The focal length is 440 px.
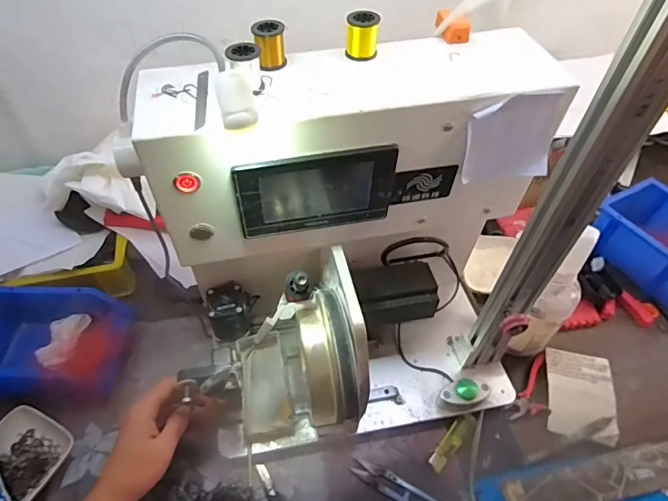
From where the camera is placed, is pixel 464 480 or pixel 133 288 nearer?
pixel 464 480

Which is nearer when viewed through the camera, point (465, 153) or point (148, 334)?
point (465, 153)

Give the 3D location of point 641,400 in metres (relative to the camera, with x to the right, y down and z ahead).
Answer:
(0.373, 0.183, 0.567)

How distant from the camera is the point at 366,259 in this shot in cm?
55.0

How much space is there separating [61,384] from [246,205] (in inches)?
12.43

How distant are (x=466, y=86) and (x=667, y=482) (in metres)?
0.462

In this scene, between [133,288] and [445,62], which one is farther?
[133,288]

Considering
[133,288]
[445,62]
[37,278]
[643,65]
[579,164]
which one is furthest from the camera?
[133,288]

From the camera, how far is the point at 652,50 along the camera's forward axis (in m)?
0.258

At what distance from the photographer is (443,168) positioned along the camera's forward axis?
0.400 m

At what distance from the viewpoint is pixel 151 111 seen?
33.0 cm

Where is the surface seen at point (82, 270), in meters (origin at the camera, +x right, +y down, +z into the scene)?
(-0.335, 0.027, 0.561)

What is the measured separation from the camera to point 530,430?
52.6cm

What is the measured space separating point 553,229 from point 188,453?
0.436 m

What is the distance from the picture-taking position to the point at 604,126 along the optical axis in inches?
11.63

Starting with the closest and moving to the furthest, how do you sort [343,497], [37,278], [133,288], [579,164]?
[579,164] < [343,497] < [37,278] < [133,288]

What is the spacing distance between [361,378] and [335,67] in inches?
10.46

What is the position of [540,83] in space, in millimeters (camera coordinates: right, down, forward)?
(164, -133, 364)

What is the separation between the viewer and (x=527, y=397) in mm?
548

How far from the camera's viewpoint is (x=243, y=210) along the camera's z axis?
37.7 centimetres

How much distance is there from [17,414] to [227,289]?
28.7 cm

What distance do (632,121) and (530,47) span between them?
14.9cm

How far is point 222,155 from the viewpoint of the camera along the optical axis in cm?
33.6
